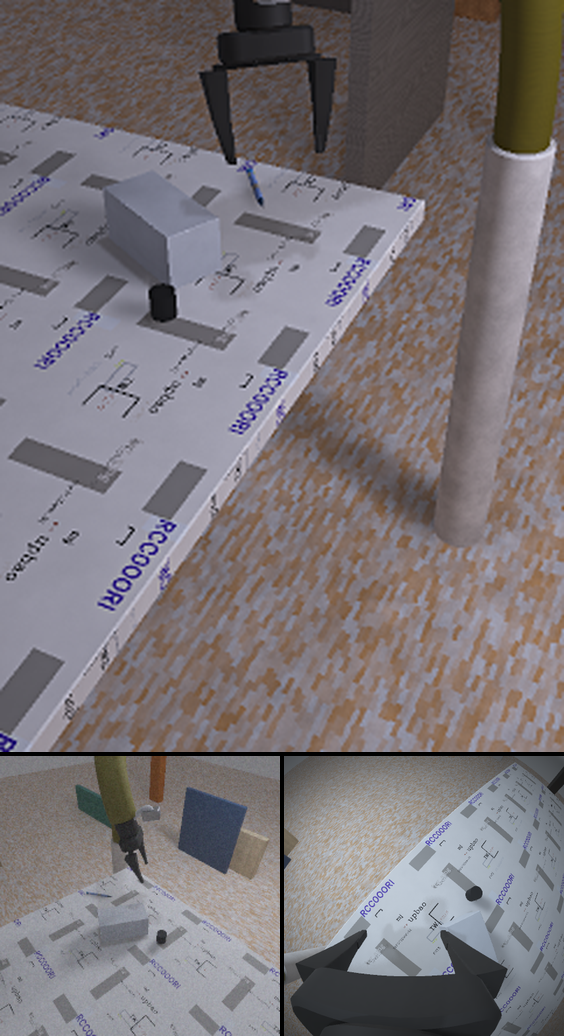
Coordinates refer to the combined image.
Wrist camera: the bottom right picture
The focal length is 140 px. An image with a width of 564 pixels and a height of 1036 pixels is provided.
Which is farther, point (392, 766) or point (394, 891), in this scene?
point (392, 766)

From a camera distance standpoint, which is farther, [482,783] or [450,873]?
[482,783]

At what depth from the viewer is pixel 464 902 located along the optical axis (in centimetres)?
30.7

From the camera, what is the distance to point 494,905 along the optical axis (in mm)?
312

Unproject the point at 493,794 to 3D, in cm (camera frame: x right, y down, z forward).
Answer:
(26.1, -36.6, 39.2)

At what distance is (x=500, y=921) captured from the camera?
306 millimetres

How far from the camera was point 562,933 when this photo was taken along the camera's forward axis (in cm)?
31.9

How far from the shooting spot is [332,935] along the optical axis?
0.928 metres

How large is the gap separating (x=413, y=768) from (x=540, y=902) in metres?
2.001

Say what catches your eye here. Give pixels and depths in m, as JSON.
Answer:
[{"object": "cap", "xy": [474, 893], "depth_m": 0.281}]

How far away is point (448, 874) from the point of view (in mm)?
315

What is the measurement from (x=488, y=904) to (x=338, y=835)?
134.4cm

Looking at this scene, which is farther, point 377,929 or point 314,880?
point 314,880

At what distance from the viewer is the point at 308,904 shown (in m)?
0.947

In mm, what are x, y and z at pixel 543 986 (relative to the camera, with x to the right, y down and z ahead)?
(389, 288, 282)

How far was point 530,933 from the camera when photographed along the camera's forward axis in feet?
1.010

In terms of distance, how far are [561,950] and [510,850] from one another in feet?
1.270

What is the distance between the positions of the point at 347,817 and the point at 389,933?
54.23 inches
